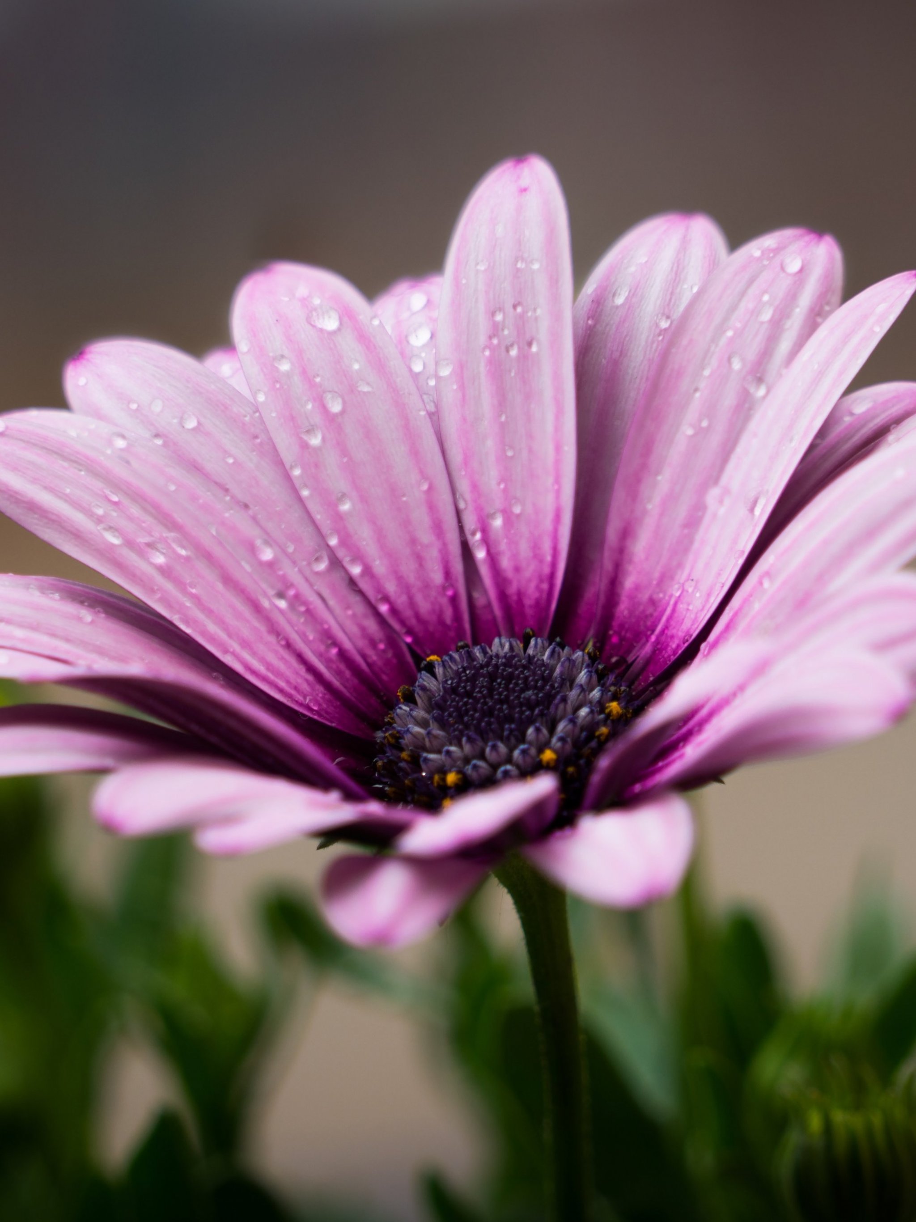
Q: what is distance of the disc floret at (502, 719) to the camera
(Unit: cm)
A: 11 cm
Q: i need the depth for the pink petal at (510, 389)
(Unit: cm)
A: 11 cm
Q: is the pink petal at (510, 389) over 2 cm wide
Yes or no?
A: no
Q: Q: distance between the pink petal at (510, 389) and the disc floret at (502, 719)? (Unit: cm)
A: 2 cm
